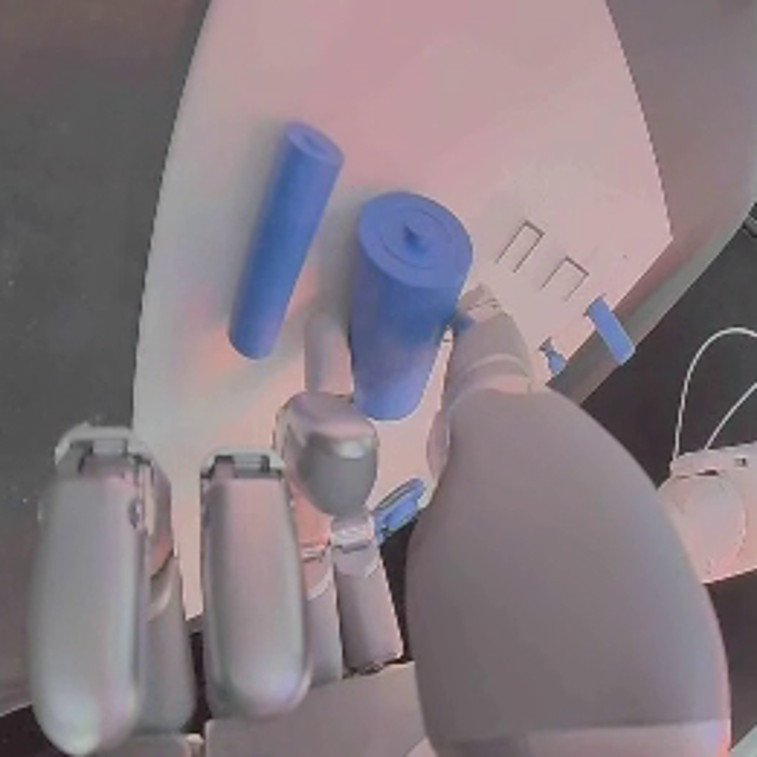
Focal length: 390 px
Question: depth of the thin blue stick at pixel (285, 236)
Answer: 3.3in

